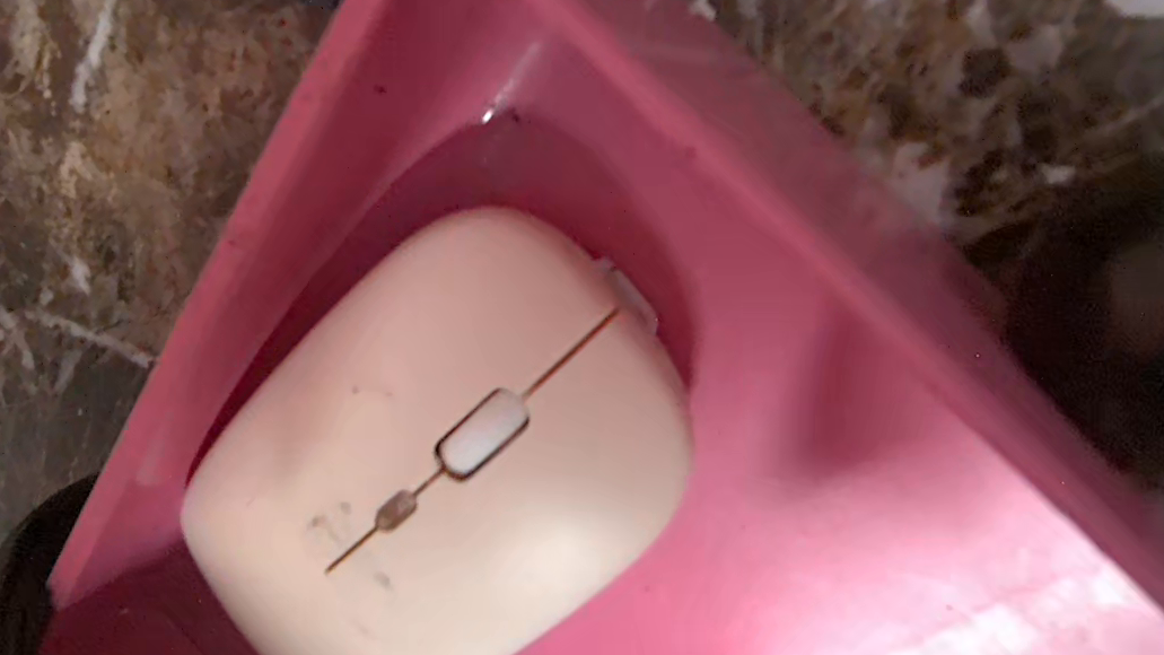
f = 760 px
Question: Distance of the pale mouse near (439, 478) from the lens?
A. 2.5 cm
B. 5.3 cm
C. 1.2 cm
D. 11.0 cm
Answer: D

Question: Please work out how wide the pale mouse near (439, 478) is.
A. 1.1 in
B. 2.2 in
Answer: B

